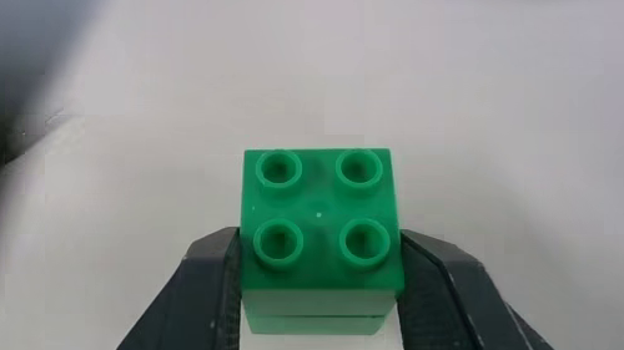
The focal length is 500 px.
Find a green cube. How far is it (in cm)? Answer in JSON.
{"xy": [321, 233], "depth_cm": 9.7}
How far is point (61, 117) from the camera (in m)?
0.197
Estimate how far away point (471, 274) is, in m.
0.074
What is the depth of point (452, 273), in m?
0.074
